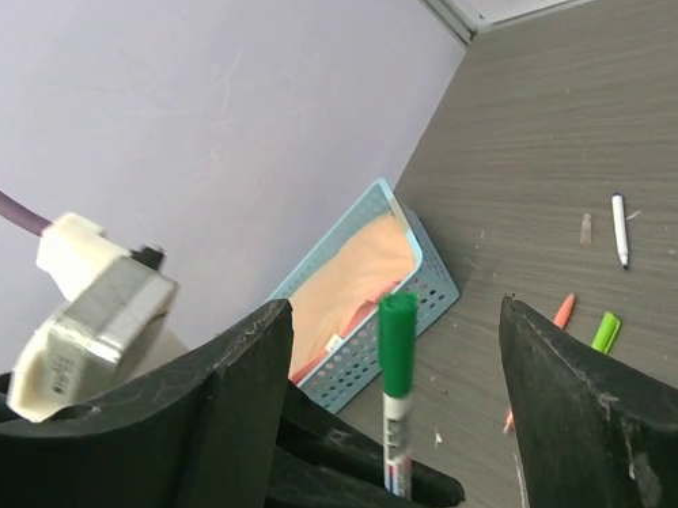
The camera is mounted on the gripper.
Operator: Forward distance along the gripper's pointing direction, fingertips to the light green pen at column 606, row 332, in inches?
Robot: approximately 6.1 inches
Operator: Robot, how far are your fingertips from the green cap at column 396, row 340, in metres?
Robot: approximately 0.023 metres
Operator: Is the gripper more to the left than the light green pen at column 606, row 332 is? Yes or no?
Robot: yes
